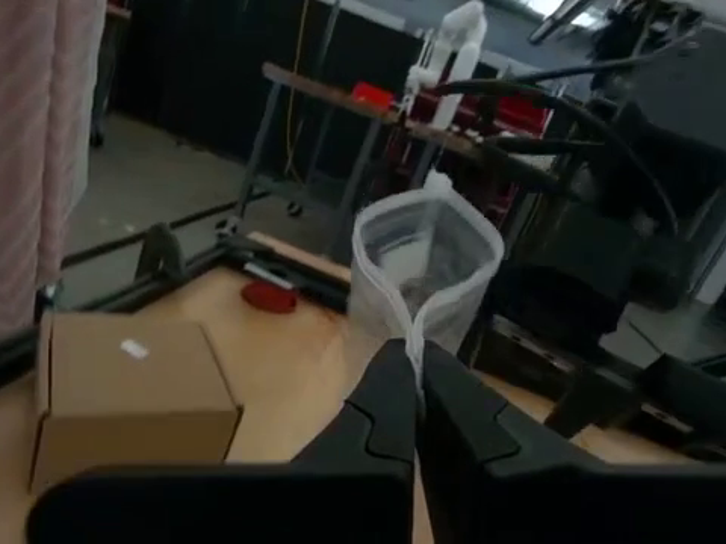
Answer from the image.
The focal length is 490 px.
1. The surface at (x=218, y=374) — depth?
31.4 cm.
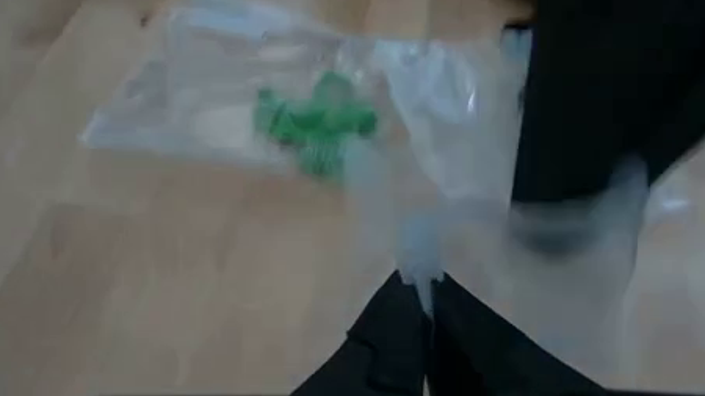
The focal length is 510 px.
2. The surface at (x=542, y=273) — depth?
27.3 cm.
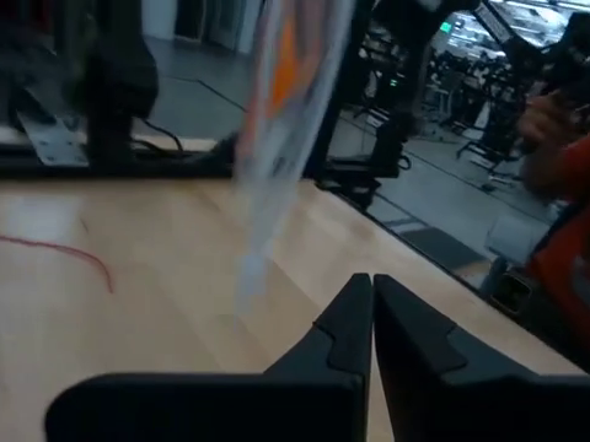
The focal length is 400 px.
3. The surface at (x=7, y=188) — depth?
47.3 cm.
